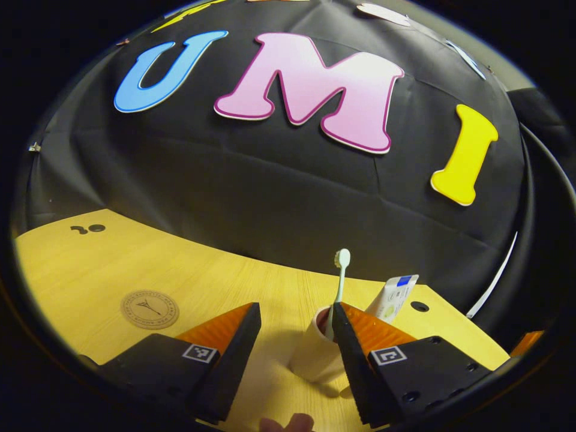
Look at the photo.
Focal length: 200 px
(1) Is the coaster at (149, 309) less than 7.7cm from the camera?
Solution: Nope.
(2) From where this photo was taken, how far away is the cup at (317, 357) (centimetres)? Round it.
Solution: About 13cm.
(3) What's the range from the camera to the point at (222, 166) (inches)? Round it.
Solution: About 14in.
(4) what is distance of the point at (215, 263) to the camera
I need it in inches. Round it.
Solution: About 15in.
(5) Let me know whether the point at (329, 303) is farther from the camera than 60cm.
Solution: Nope.
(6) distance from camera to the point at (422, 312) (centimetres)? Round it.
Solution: About 32cm.
